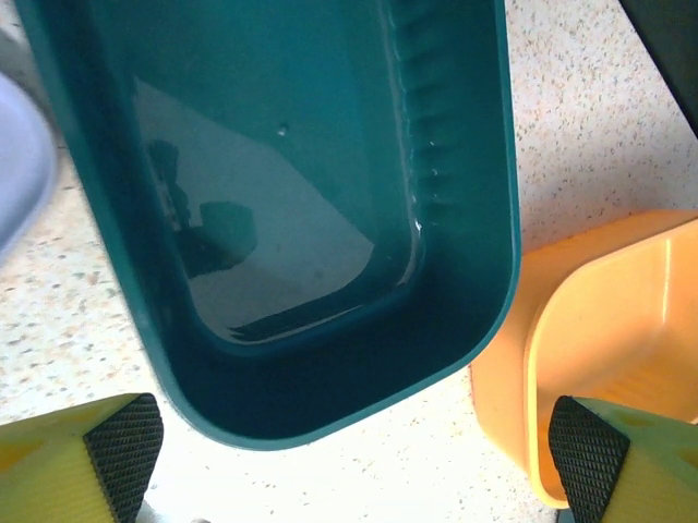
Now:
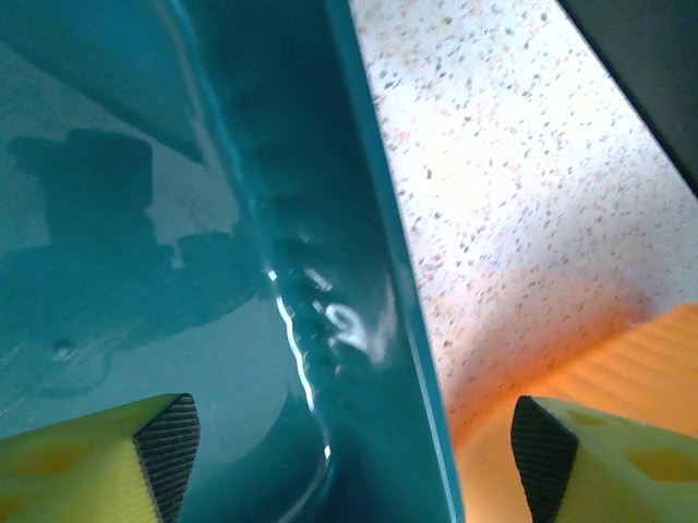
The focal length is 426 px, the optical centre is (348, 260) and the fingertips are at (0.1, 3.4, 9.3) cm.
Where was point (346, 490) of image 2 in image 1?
[431, 276]
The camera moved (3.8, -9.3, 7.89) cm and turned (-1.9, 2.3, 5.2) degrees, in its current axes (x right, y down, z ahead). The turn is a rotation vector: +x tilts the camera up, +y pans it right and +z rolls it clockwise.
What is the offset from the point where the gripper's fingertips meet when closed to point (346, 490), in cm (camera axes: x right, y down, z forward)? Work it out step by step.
Match in image 1: (431, 276)
Lens distortion: small
With the camera's turn undone = (431, 276) rotated by (1.9, -2.3, -5.2) degrees = (414, 255)
Disparity in y = 255 - 490 = -235 px
Pixels from centre = 255 - 260 = -5 px
Depth = (focal length * move down - pixels from centre * move ahead) / disparity = (426 * (-9.3) - (-5) * 7.89) / (-235) = (-3961.8 - (-39.45)) / (-235) = -3922.35 / (-235) = 16.7 cm
Right of the camera = (x - centre x) * depth / focal length = (346 - 348) * 16.7 / 426 = -0.1 cm
Down from the camera = (y - centre y) * depth / focal length = (490 - 260) * 16.7 / 426 = 9.0 cm
From the fingertips = (right, down, depth) - fingertips = (-0.1, 9.0, 16.7) - (0.1, 3.4, 9.3) = (-0.2, 5.6, 7.4) cm
Would the fingertips close on that exact spot? no
